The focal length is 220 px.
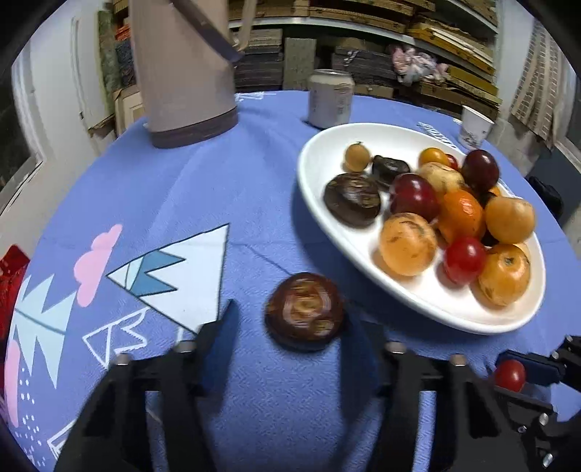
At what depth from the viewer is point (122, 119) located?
87.9 cm

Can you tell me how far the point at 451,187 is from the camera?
14.6 cm

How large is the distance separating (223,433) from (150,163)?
308 mm

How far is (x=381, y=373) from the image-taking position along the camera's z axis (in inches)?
2.55

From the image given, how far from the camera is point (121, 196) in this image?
0.649ft

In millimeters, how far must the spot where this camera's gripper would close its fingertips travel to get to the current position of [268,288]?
17

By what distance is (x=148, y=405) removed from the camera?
0.270ft

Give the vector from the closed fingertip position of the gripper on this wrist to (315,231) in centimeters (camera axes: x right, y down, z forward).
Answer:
(1.8, -4.6, 3.3)

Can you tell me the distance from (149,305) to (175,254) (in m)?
0.044

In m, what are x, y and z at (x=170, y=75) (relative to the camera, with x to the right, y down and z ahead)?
(-0.156, -0.222, 0.192)

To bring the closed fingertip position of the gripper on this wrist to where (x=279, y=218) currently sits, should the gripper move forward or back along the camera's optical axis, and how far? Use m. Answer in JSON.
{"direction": "forward", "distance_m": 0.042}

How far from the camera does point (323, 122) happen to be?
283mm

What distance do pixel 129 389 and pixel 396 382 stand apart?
0.090 metres

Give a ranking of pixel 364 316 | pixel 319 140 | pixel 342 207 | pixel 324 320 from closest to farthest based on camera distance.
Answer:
pixel 324 320 → pixel 364 316 → pixel 342 207 → pixel 319 140

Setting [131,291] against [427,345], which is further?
[131,291]

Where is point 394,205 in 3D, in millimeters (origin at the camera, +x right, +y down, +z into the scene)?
(71, -29, 139)

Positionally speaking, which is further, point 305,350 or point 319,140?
point 319,140

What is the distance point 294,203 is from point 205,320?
0.114 meters

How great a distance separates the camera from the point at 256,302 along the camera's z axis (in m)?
0.129

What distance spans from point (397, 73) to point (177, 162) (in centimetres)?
129.8

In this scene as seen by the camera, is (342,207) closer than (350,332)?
No

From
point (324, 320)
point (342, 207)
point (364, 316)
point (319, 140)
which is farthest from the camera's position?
point (319, 140)

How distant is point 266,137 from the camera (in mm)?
270

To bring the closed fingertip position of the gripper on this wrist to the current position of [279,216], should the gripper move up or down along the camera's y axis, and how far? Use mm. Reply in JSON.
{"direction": "up", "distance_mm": 59}

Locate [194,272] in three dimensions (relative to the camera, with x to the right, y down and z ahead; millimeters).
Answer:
(-66, 17, 141)

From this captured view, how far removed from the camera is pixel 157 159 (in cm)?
25.0

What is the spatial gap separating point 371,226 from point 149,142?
366 mm
